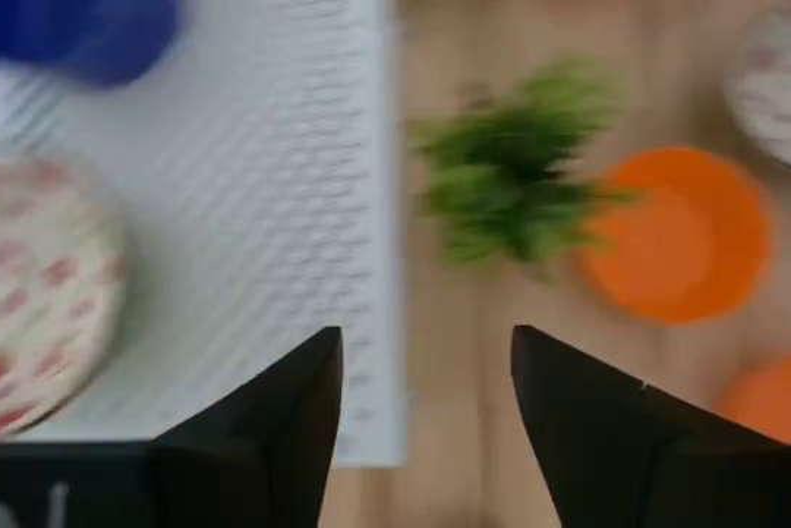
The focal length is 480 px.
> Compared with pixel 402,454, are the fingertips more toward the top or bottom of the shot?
The fingertips are nearer the top of the shot than pixel 402,454.
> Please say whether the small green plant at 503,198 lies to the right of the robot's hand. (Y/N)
Y
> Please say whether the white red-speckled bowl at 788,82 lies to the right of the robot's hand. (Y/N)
Y
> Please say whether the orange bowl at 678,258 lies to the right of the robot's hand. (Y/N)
Y
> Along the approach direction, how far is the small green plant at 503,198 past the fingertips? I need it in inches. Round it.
Around 6 in forward.
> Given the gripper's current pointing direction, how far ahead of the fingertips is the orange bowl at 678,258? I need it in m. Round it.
0.24 m ahead.
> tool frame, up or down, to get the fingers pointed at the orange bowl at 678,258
Shift down.
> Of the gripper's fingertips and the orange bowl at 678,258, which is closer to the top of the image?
The orange bowl at 678,258 is closer to the top edge than the gripper's fingertips.
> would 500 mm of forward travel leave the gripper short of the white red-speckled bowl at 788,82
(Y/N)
N
